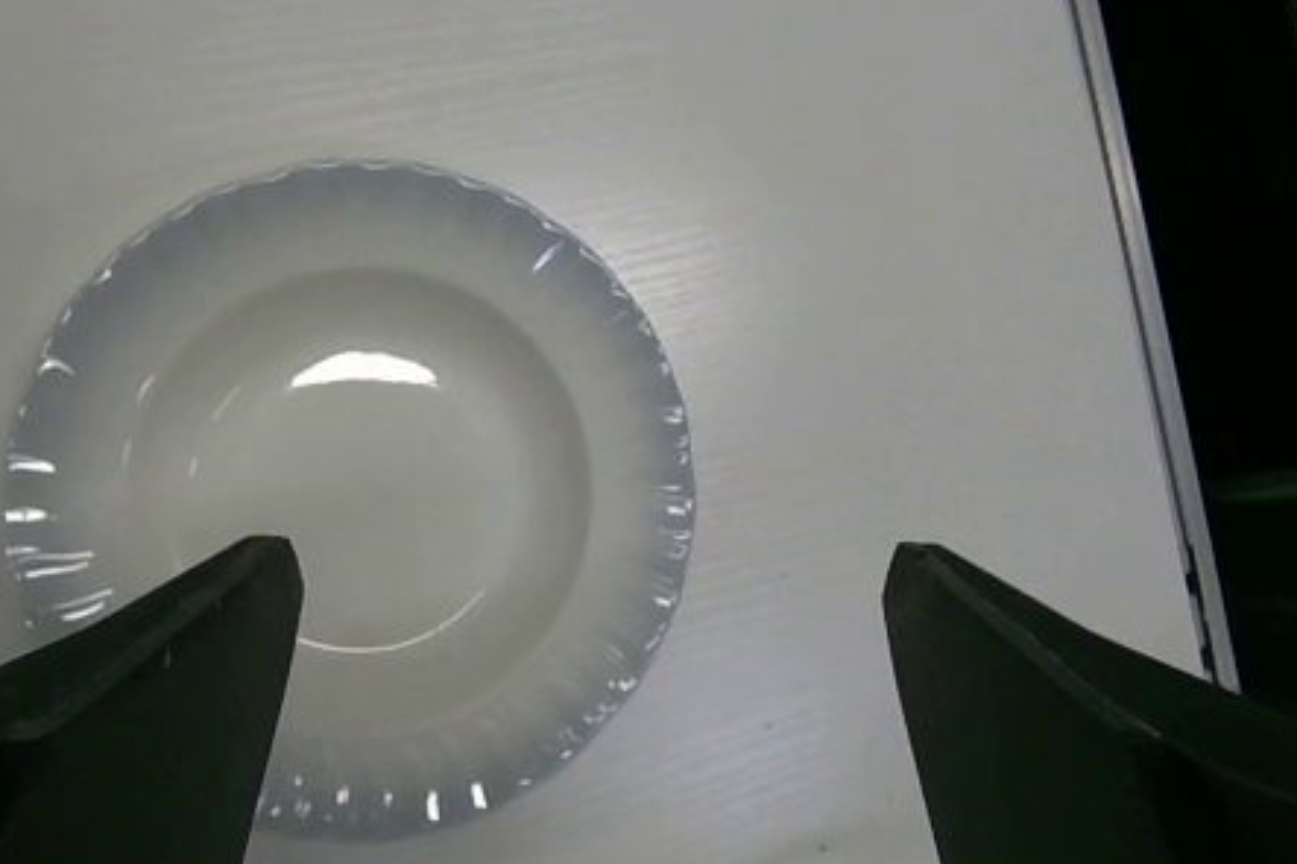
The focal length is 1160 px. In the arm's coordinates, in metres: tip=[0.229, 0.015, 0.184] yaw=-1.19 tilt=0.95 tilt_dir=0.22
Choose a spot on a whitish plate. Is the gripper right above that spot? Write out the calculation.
Whitish plate: pixel (346, 490)
Where the gripper would land: (436, 524)
Error right in the picture ~ -0.026 m
Error up in the picture ~ 0.010 m
Picture right, in the arm's axes = (cos(yaw), sin(yaw)) = (cos(-1.19), sin(-1.19)) = (0.372, -0.928)
Picture up, in the arm's axes = (-sin(yaw), cos(yaw)) = (0.928, 0.372)
Move = error right * picture right + error up * picture up = -0.026 * (0.372, -0.928) + 0.010 * (0.928, 0.372) = (0.000, 0.028) m
Target = tip + move = (0.229, 0.015) + (0.000, 0.028) = (0.229, 0.043) m
Distance to move = sqrt(0.000**2 + 0.028**2) = 0.028 m
Lined up (within 0.02 m)? 0.028 >= 0.02, so no
